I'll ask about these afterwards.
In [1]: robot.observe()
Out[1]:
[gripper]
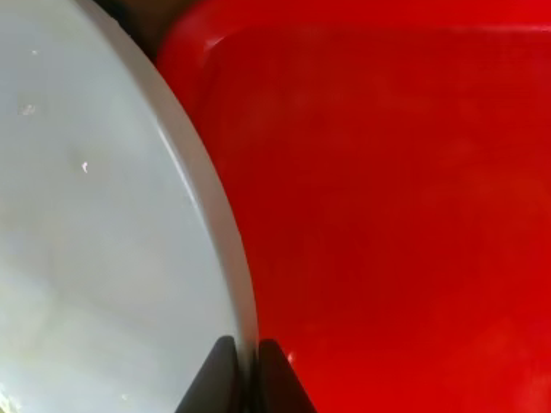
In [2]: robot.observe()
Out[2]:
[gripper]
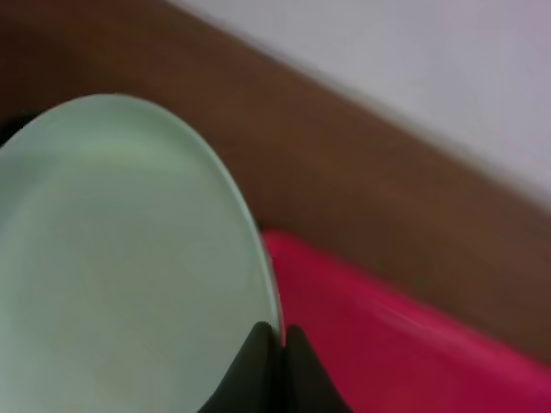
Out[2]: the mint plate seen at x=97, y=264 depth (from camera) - 14.4 centimetres
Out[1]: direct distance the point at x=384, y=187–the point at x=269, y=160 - 5.5 centimetres
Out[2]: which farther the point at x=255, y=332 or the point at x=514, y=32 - the point at x=514, y=32
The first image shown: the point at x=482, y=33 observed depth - 21.3 centimetres
